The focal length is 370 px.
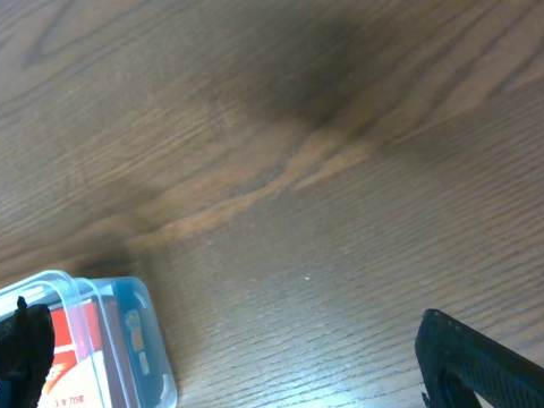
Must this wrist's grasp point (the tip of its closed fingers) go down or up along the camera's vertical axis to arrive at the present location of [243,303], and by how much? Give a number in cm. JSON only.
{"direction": "down", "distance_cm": 4.1}

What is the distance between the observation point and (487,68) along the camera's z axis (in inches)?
10.10

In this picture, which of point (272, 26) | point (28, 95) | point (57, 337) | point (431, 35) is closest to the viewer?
point (57, 337)

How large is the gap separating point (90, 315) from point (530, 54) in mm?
335

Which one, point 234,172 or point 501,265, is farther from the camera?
point 234,172

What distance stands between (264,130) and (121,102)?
139mm

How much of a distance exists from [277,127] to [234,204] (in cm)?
6.8

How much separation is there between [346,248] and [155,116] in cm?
19.3

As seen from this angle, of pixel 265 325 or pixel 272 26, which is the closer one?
pixel 265 325

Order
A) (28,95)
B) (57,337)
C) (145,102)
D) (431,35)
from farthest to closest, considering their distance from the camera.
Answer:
(28,95)
(145,102)
(431,35)
(57,337)

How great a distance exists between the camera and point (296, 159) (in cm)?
28.0

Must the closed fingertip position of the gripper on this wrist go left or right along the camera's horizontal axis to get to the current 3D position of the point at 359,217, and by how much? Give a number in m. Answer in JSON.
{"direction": "right", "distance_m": 0.071}

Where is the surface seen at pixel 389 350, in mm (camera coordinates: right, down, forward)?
(77, 98, 253)

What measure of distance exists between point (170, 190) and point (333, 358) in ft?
0.586

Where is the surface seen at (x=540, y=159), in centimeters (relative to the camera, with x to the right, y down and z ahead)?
(16.6, -2.8, 24.5)

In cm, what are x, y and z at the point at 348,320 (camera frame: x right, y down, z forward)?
(5.2, 8.0, 26.1)

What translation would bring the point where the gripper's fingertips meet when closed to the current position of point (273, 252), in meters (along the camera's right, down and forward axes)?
(0.011, 0.002, 0.183)

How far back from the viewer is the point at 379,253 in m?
0.260

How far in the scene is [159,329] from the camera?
0.292 metres

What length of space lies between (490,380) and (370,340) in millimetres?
196

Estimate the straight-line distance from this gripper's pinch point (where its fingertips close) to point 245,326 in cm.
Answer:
19.1

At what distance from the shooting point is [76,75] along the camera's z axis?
33.8 cm

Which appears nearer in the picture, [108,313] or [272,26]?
[108,313]

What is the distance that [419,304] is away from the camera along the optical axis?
0.826 feet

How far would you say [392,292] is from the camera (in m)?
0.256

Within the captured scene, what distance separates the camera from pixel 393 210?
0.856ft

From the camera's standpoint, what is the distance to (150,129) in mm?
312
